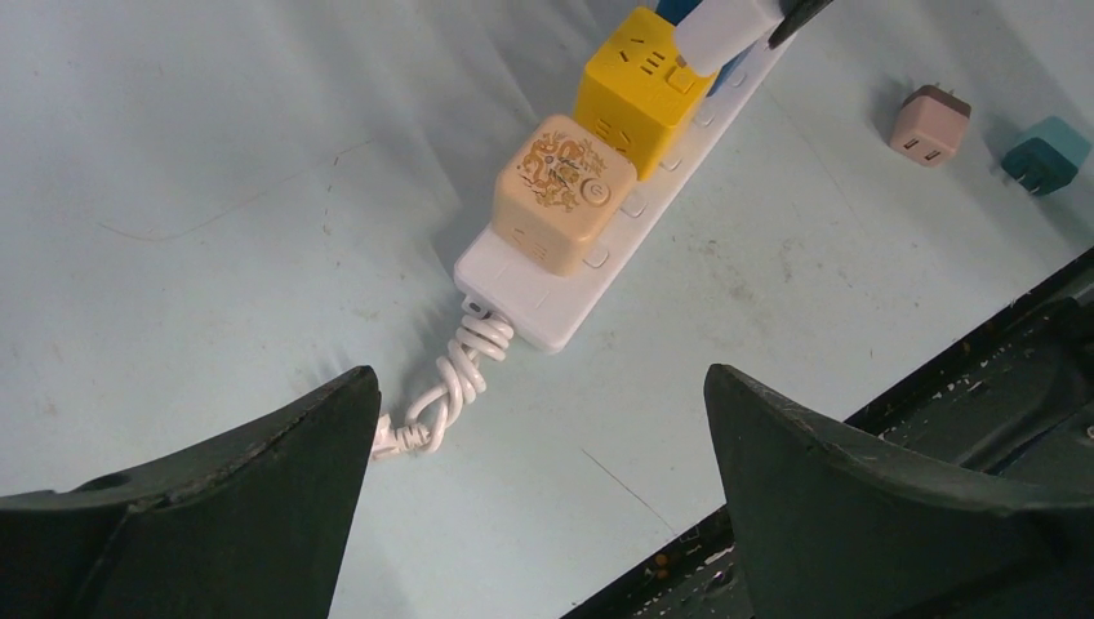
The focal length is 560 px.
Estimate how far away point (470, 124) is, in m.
0.37
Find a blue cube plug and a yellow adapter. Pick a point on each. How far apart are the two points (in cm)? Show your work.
Blue cube plug: at (1043, 161), depth ≈ 40.9 cm
Yellow adapter: at (640, 93), depth ≈ 29.1 cm
Offset in the image plane ≈ 32.0 cm
Depth offset = 40.9 - 29.1 = 11.8 cm
Distance = √(offset in the image plane² + depth offset²) = √(32.0² + 11.8²) = 34.1 cm
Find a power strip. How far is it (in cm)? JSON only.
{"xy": [545, 302], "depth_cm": 31.8}
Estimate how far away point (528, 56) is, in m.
0.39
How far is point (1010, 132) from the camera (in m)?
0.44
